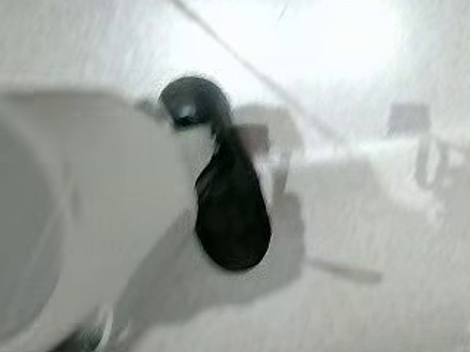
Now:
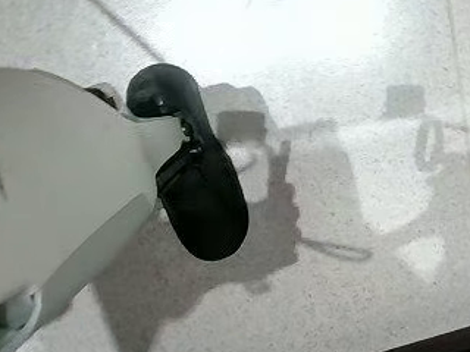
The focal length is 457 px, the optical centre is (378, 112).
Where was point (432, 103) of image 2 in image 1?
[456, 119]
